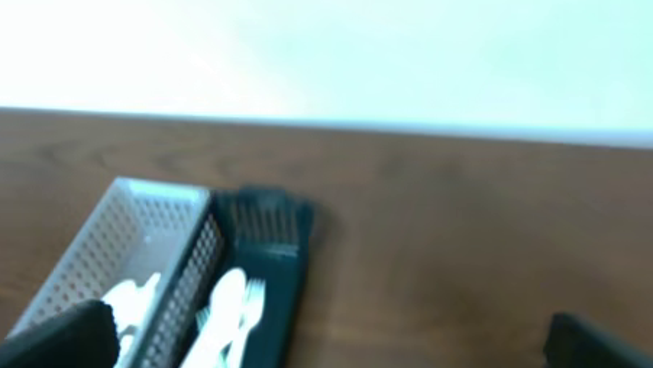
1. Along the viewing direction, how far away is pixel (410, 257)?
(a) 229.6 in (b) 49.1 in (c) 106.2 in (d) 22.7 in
d
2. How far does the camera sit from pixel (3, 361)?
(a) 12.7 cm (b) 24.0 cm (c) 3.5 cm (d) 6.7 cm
d
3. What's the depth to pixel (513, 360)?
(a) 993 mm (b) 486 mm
b
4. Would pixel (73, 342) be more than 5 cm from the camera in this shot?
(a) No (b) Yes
b
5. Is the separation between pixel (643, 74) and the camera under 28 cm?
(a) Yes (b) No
b
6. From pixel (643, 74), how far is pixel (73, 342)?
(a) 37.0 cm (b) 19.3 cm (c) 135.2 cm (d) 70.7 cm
d
